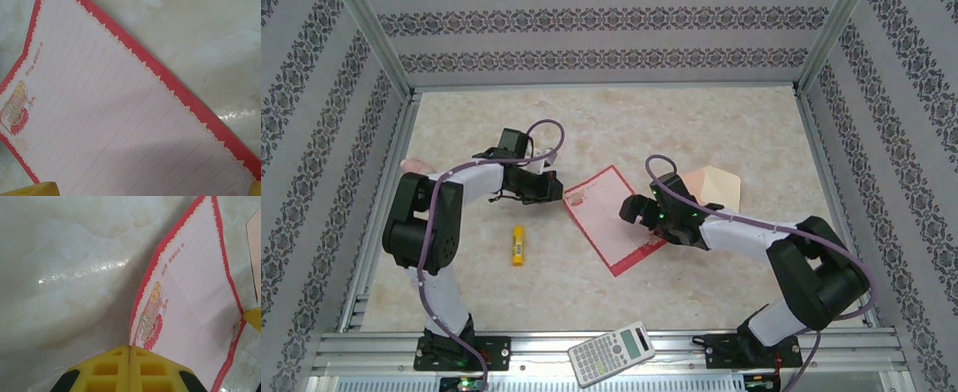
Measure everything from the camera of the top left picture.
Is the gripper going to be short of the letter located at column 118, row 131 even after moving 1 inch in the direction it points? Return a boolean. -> true
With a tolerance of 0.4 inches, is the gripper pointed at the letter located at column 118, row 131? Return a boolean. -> false
